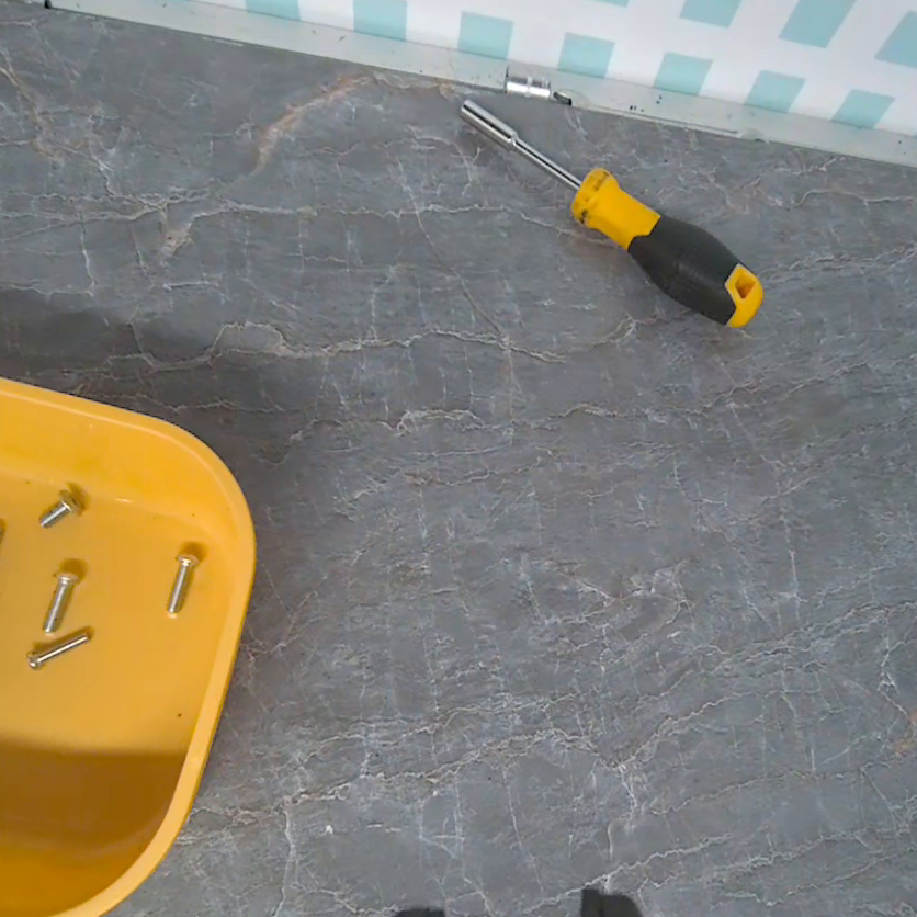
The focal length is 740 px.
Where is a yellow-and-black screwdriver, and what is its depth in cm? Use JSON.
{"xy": [679, 251], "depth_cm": 38.0}
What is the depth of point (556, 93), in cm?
44.1
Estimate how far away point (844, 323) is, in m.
0.423
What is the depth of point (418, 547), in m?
0.348
